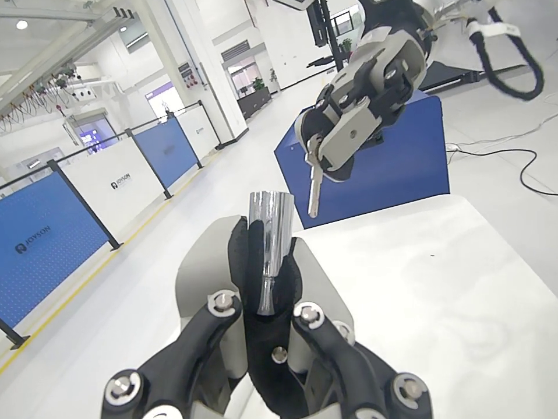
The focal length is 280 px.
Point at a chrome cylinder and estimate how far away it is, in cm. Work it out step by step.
Pixel: (269, 240)
Endpoints: (263, 315), (272, 190)
Size in the image = sqrt((272 - 263)**2 + (315 - 190)**2) = 125 px
Physical size ~ 4.9 cm
Depth = focal length * physical size / size in the image = 280 * 4.9 / 125 = 11.0 cm
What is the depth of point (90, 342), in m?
1.899
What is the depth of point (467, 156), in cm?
201.6
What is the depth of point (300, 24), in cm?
686.5
